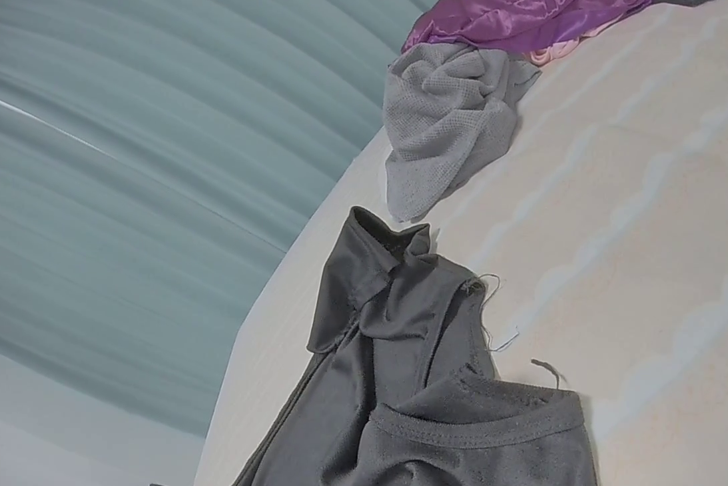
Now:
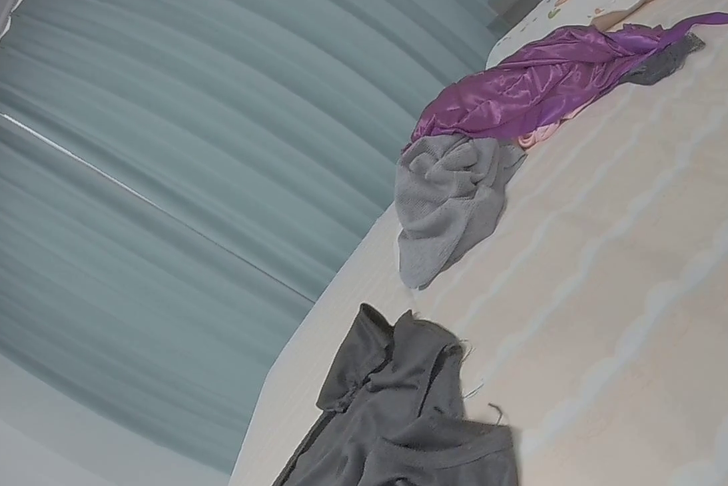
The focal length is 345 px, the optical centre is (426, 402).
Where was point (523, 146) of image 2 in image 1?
[537, 63]
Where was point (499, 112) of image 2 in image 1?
[510, 22]
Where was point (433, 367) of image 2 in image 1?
[446, 310]
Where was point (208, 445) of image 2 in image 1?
[184, 410]
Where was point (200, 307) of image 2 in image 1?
[167, 264]
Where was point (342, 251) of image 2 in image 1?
[320, 194]
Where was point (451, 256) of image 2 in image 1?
[454, 180]
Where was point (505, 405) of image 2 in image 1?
[558, 363]
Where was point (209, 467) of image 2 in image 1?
[187, 433]
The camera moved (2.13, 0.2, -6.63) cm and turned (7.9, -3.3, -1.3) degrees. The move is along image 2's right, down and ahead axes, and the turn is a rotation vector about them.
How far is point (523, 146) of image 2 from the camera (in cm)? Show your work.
In image 1: (537, 63)
Lens distortion: too large to triangulate
Depth by eye ≈ 39.4 cm
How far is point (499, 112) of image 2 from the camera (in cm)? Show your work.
In image 1: (510, 22)
Lens distortion: too large to triangulate
Depth by eye ≈ 37.0 cm
